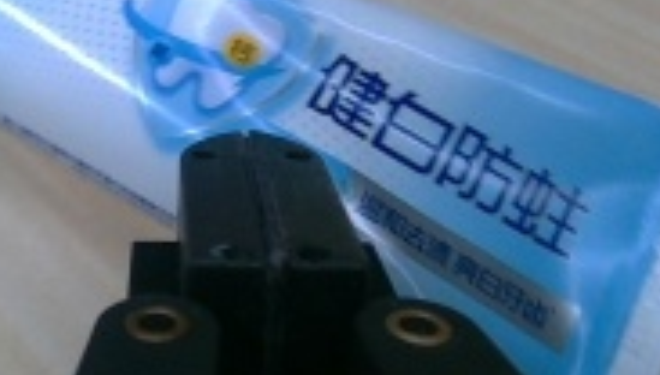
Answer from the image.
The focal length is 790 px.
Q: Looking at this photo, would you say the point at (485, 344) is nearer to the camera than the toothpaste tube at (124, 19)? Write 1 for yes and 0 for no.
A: 1
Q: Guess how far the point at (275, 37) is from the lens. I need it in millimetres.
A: 101
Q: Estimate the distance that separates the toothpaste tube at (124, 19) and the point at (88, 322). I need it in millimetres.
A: 48
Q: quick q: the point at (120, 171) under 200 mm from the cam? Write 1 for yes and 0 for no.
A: 1
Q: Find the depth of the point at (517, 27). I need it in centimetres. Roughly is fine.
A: 15
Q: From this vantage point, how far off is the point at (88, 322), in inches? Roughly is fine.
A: 5
